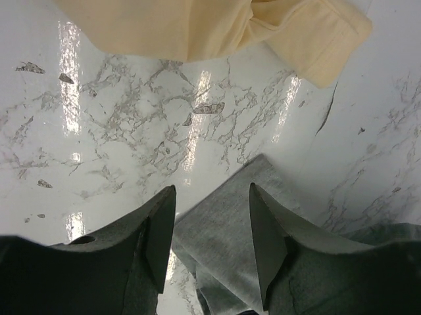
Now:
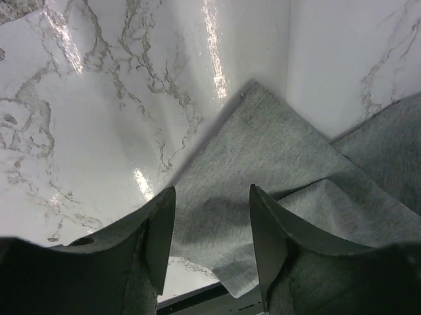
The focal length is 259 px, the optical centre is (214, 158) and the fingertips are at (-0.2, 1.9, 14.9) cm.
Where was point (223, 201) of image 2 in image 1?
[224, 243]
